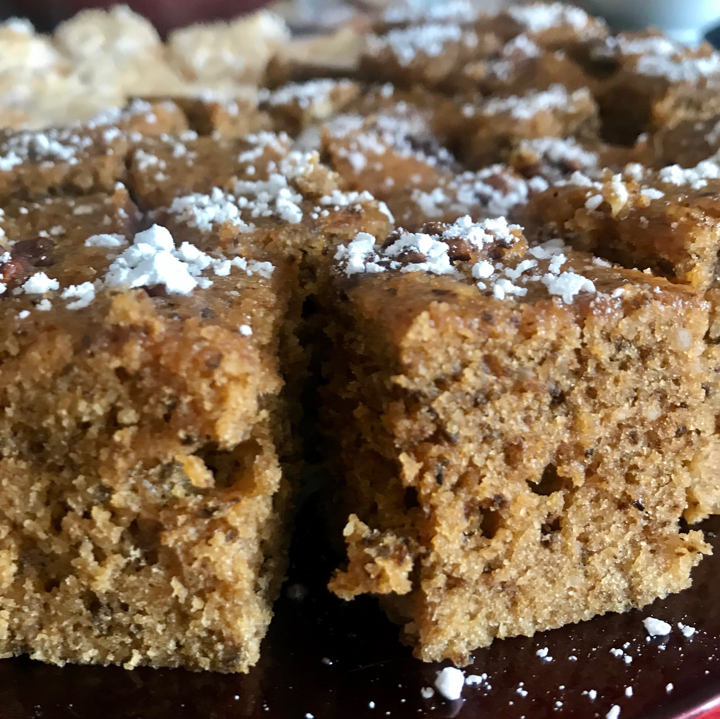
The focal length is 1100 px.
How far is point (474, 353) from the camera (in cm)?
11.5
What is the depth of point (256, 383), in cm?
11.5
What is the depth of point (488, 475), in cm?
11.9
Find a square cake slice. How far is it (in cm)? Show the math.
Location: (509, 434)
Endpoints: (466, 218), (545, 628)
Span in pixels = sqrt((545 - 466)**2 + (628 - 218)**2) = 418 px
Physical span ~ 4.6 cm
Distance from the camera = focal length * physical span / span in pixels = 1100 * 4.6 / 418 = 12.1 cm
